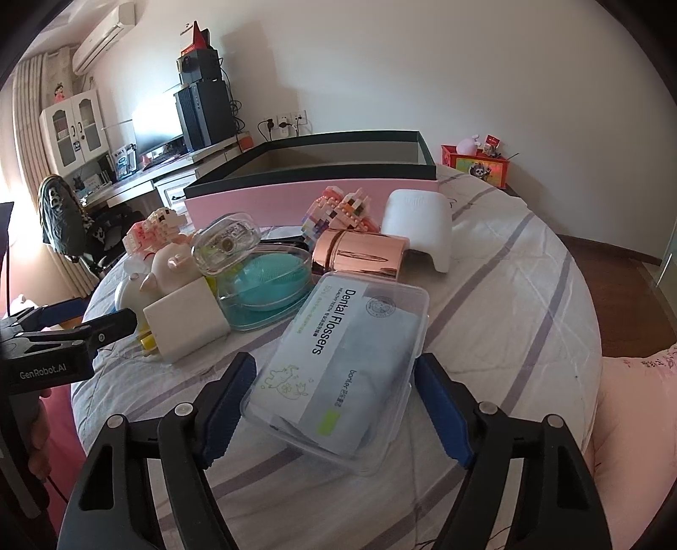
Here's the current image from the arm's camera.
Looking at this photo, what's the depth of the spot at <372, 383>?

3.4 inches

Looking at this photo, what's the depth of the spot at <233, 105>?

46.1 inches

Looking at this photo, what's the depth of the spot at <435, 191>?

7.9 inches

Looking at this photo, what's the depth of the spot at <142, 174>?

43.1 inches

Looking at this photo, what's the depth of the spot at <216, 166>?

42.6 inches

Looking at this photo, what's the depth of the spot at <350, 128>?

47.7 inches

